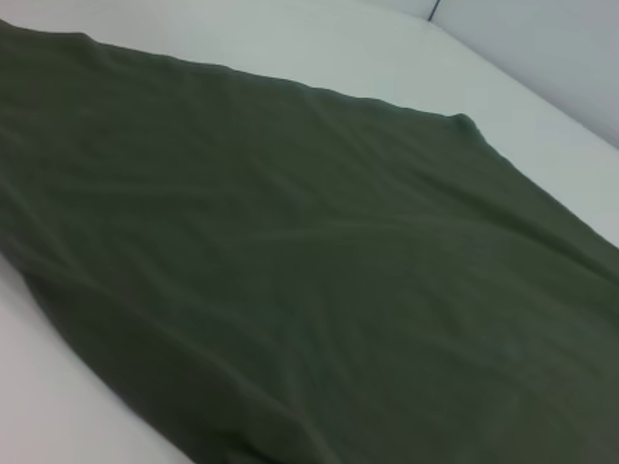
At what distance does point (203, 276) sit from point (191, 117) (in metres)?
0.187

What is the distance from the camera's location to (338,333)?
413mm

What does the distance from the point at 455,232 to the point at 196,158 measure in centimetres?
18.1

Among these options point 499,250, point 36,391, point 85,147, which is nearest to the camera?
point 36,391

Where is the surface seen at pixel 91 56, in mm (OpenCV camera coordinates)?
(-147, -118, 584)

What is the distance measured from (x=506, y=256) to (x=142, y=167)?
24.6 centimetres

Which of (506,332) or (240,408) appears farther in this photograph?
(506,332)

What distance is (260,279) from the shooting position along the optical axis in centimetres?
42.7

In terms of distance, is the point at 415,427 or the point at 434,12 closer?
the point at 415,427

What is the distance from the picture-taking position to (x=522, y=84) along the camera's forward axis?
1.157m

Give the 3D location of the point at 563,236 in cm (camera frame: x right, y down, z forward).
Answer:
(18.6, 0.3, 64.8)

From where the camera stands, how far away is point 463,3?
122.5 centimetres

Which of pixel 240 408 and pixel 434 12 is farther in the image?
pixel 434 12

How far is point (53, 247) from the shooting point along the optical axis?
37.1cm

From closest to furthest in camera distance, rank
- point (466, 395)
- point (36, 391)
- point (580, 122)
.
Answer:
point (36, 391)
point (466, 395)
point (580, 122)

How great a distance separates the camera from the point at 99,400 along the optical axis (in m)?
0.315

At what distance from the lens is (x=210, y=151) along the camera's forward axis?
533 mm

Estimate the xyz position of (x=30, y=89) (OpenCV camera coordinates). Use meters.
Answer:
(-0.162, -0.083, 0.507)

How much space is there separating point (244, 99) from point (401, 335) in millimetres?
267

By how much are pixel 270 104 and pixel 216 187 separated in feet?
0.565

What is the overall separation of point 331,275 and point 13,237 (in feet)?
0.541

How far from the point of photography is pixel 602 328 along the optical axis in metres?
0.538

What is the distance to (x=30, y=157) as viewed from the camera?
43.9 cm
